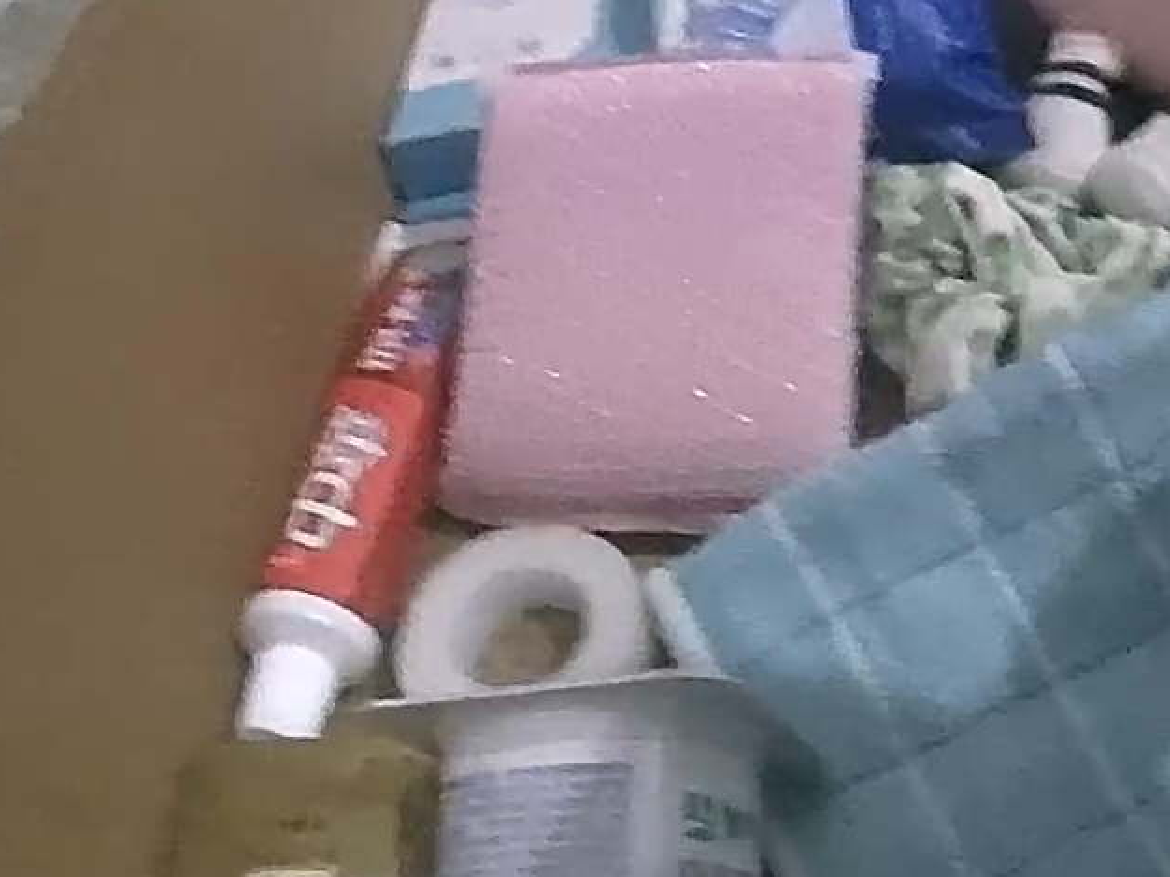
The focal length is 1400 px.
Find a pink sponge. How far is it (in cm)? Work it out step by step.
Location: (664, 301)
Endpoints: (464, 282), (858, 300)
Span in pixels = √((858 − 464)² + (300 − 282)²) = 394 px
Actual span ≈ 7.8 cm
Depth = focal length × actual span / span in pixels = 1400 × 7.8 / 394 = 27.7 cm
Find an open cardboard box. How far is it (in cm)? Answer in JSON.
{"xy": [75, 227], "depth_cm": 20.6}
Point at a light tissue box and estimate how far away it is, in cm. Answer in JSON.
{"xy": [524, 21], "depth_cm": 34.3}
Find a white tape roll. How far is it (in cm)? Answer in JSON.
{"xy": [526, 588], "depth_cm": 26.5}
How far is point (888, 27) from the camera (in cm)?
28.4
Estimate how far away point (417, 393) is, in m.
0.28
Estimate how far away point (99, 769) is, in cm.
20.9
